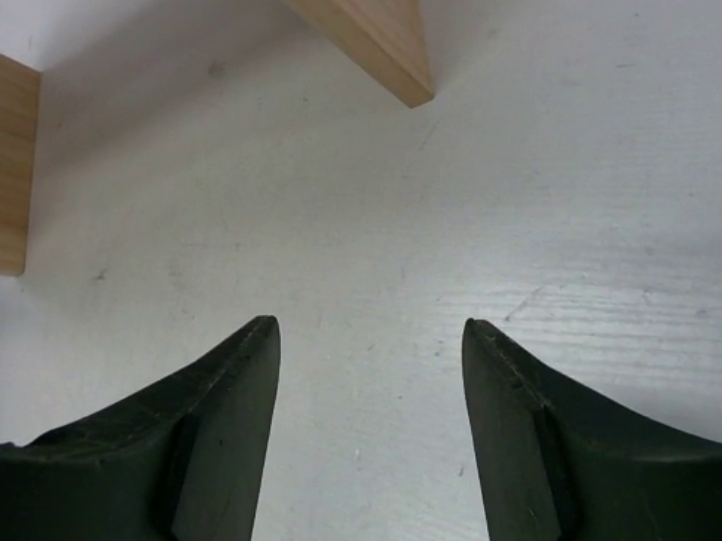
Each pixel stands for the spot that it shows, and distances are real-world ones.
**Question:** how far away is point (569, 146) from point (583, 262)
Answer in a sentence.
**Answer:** It comes to 0.052 metres.

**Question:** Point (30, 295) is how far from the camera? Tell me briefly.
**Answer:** Somewhere near 0.479 metres.

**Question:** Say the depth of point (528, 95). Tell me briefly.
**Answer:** Around 0.269 metres.

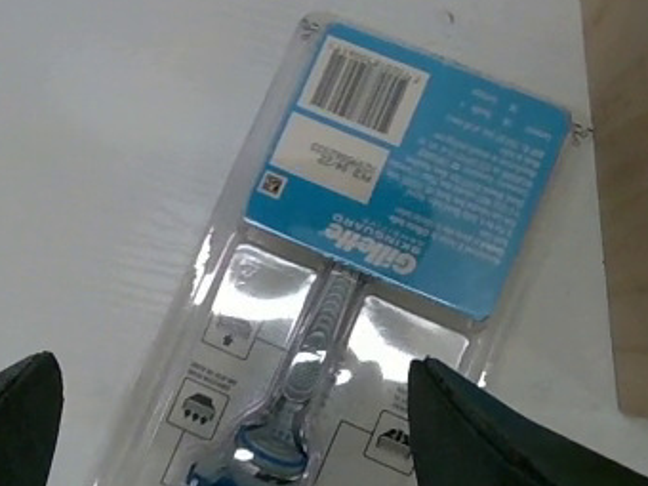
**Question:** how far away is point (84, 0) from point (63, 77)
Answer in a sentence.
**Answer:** It comes to 0.029 metres.

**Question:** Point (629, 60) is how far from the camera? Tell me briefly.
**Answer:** Somewhere near 0.223 metres.

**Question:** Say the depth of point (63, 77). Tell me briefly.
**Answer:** Around 0.258 metres.

